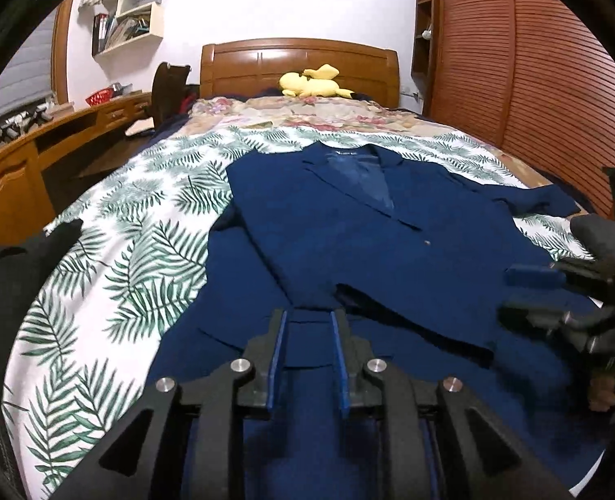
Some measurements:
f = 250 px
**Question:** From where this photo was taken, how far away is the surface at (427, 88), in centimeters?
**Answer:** 129.8 cm

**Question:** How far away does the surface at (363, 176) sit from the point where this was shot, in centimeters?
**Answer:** 43.9 cm

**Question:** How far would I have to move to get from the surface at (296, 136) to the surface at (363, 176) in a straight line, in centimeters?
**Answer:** 33.6 cm

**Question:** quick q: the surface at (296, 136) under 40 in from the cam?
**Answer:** yes

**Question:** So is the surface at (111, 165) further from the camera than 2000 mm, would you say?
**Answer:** no

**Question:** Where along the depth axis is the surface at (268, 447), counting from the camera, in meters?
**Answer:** 0.094 m

